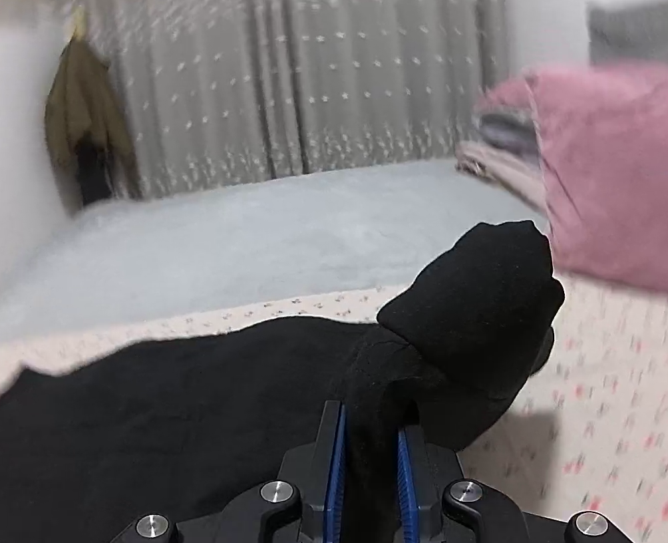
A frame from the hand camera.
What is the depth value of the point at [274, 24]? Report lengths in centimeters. 197.4
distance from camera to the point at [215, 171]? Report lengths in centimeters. 231.3
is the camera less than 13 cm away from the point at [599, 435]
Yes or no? no
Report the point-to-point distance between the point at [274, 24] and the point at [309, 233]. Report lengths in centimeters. 177.3
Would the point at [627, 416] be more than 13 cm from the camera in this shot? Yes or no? yes
